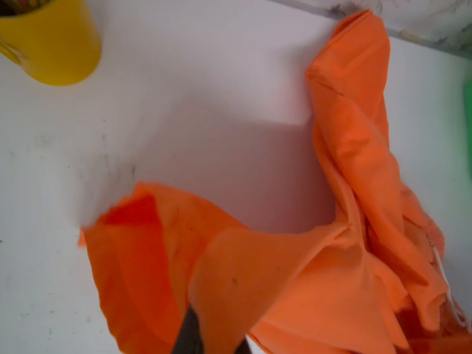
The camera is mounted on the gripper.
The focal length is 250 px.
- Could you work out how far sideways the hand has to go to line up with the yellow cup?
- 14.3 centimeters to the left
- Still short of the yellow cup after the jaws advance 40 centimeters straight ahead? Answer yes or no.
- no
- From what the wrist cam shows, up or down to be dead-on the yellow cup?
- up
